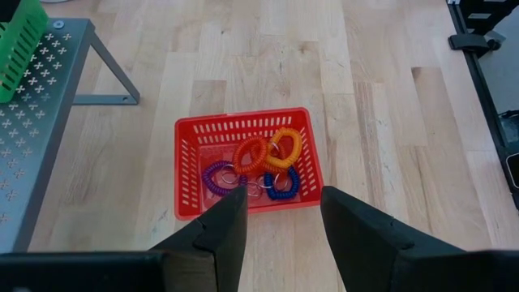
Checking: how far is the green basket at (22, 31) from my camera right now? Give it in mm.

Maybe 206 mm.

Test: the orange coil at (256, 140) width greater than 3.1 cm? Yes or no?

yes

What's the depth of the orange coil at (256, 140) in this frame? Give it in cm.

Depth: 33.0 cm.

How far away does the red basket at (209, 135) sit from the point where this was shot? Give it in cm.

About 32.4 cm.

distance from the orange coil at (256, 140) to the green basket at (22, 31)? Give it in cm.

Approximately 23.6 cm.

